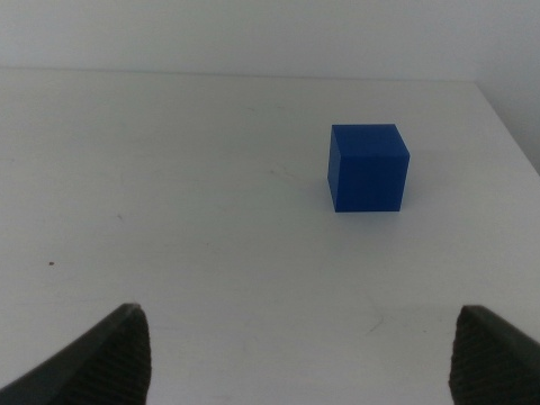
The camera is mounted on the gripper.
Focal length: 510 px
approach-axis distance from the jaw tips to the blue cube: 26.2 cm.
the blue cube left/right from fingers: 6.1 cm to the right.
